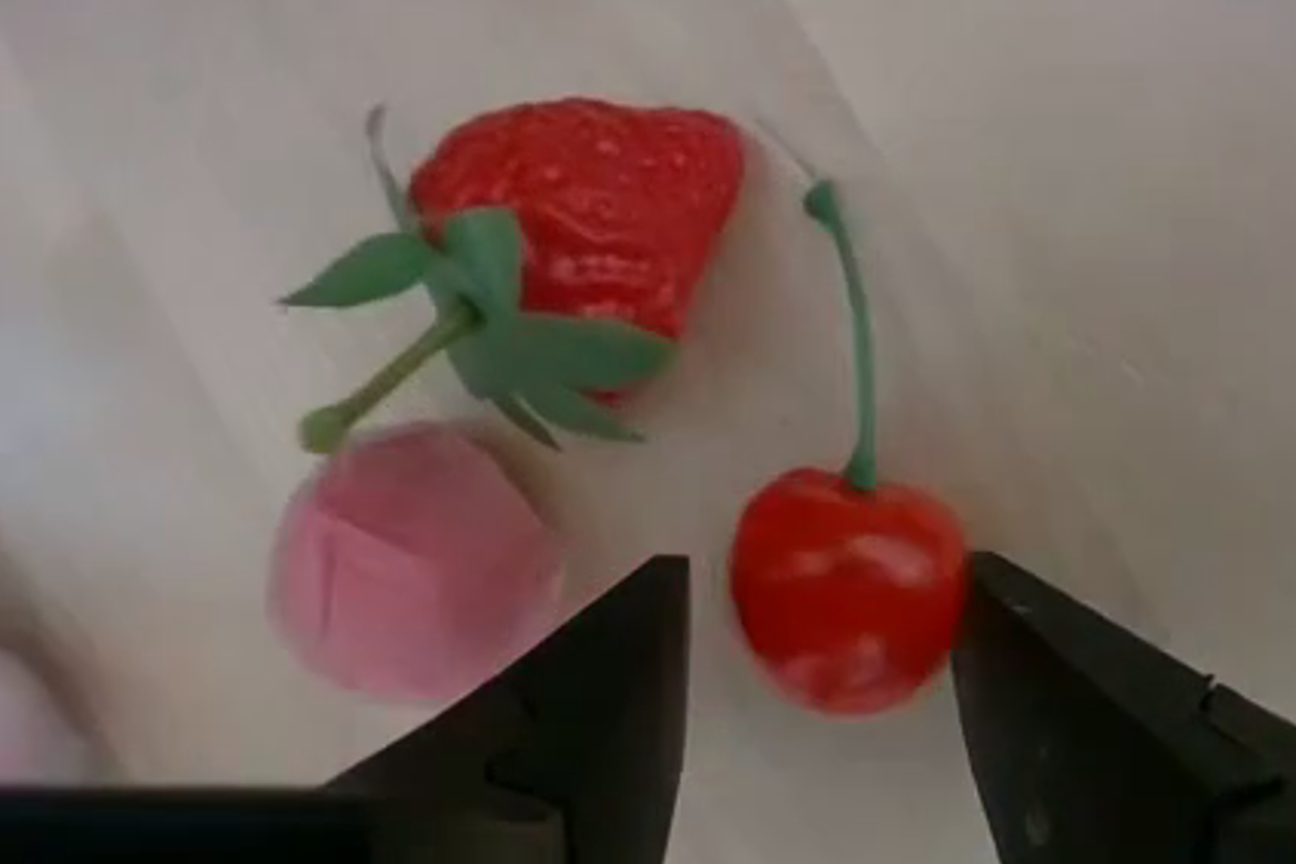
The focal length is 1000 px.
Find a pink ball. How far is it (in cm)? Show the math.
Position in the image: (418, 565)
Edges: (302, 655), (512, 487)
Apparent span = √((512 - 302)² + (655 - 487)²) = 269 px
Real span ≈ 2.8 cm
Distance = focal length · real span / apparent span = 1000 · 2.8 / 269 = 10.4 cm
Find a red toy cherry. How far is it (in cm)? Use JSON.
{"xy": [847, 556], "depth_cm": 9.6}
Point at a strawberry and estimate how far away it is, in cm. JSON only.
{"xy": [562, 206], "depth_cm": 8.9}
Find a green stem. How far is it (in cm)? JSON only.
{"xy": [445, 335], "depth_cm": 9.4}
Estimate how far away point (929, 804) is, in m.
0.111
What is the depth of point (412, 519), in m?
0.101
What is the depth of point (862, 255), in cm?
10.7
